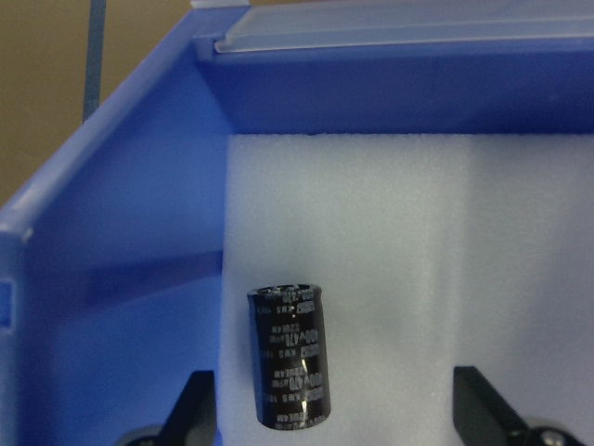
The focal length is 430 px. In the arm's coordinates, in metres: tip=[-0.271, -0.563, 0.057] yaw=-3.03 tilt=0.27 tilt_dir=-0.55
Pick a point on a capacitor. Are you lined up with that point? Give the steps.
Capacitor: pixel (290, 364)
Going straight down, the gripper lands at: (346, 351)
Gap right in the image ≈ -0.021 m
Gap up in the image ≈ 0.000 m
Image right, in the arm's axes = (cos(yaw), sin(yaw)) = (cos(-3.03), sin(-3.03)) = (-0.994, -0.111)
Image up, in the arm's axes = (-sin(yaw), cos(yaw)) = (0.111, -0.994)
Move = gap right × image right + gap up × image up = -0.021 × (-0.994, -0.111) + 0.000 × (0.111, -0.994) = (0.021, 0.002) m
Goal = tip + move = (-0.271, -0.563) + (0.021, 0.002) = (-0.250, -0.561) m
Length of the move = √(0.021² + 0.002²) = 0.021 m
Lined up (within 0.02 m)? 0.021 ≥ 0.02, so no
